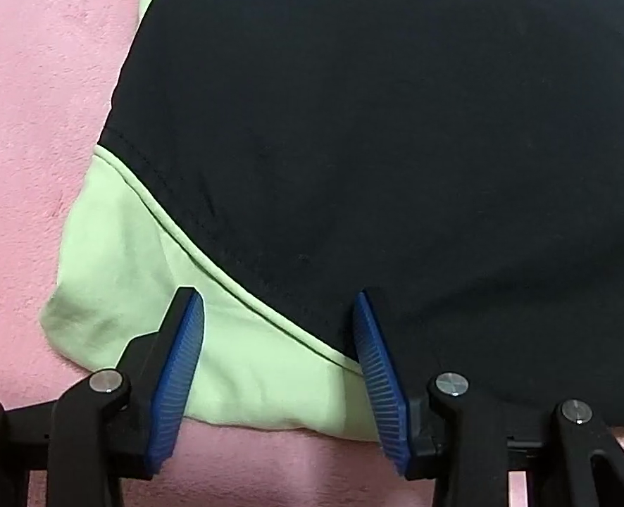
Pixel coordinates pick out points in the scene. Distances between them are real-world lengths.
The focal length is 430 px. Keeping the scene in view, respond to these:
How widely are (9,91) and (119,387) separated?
14.1cm

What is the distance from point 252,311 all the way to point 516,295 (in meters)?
0.080

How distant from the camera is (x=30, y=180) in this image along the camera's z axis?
4.89 inches

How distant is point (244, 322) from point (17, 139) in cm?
11.0

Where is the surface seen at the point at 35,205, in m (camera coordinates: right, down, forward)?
(-0.090, -0.013, 0.121)

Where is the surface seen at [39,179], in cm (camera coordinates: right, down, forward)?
(-9.3, -2.3, 12.5)

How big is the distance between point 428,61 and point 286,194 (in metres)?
0.082

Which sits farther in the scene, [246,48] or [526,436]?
[246,48]

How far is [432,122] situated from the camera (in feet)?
0.468

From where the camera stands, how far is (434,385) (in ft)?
0.266

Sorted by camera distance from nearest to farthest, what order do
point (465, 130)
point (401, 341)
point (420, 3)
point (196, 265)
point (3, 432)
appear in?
point (3, 432) → point (401, 341) → point (196, 265) → point (465, 130) → point (420, 3)

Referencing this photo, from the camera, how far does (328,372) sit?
4.42 inches

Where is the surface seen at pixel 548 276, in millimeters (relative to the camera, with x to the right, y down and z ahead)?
(77, 10, 126)

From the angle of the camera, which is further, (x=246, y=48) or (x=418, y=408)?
(x=246, y=48)

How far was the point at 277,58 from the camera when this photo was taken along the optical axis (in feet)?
0.477

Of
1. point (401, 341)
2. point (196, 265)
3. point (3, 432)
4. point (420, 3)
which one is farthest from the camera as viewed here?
point (420, 3)

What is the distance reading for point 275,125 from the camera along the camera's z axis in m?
0.135

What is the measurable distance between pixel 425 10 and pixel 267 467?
182 millimetres

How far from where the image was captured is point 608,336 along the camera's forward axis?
12.1 centimetres

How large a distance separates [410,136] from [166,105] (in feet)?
0.271

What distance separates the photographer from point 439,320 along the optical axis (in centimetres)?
12.2

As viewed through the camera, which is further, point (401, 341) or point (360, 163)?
point (360, 163)

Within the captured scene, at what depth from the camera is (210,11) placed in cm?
14.9
